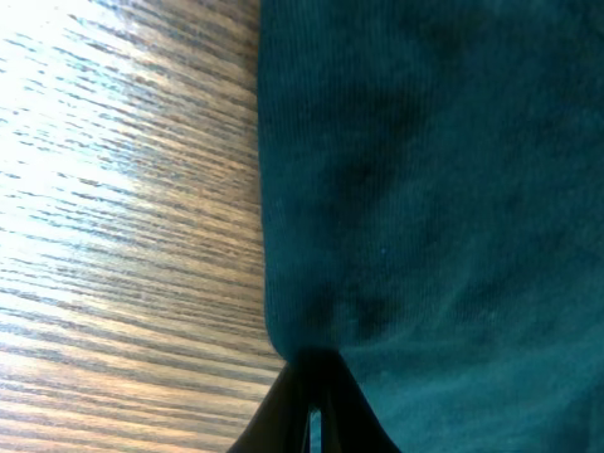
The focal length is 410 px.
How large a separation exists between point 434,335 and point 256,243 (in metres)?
0.049

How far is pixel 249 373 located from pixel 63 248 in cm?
4.9

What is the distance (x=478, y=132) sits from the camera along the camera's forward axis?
6.7cm

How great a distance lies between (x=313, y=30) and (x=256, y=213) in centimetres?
3.0

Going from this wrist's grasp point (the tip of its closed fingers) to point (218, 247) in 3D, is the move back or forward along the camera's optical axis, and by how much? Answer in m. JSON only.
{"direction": "back", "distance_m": 0.023}

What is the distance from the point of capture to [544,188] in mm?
76

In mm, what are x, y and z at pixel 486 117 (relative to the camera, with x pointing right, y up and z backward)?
(30, 18, -66)

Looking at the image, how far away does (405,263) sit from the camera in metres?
0.081

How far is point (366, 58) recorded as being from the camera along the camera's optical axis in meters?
0.058

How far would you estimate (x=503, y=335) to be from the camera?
9.7 centimetres

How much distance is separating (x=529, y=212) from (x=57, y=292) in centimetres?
9.0

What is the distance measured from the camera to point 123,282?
75 millimetres

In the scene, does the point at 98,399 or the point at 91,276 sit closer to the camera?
the point at 91,276

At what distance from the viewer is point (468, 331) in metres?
0.094

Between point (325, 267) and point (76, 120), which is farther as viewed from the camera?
point (325, 267)

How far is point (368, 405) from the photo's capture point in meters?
0.067

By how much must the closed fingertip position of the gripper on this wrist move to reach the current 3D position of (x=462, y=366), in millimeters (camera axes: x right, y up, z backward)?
(38, -2, -6)

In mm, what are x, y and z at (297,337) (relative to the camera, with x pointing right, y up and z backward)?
(-1, -24, -88)

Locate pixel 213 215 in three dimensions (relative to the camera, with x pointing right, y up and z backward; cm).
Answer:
(-1.5, 0.2, -6.8)

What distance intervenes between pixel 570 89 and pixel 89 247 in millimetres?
84

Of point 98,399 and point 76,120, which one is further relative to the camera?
point 98,399

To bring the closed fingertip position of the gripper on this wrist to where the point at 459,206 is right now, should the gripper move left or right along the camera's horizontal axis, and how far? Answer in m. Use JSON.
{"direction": "right", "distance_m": 0.027}

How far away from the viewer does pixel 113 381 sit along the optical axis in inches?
3.66

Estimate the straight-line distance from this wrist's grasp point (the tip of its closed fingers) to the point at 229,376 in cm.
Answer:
2.0
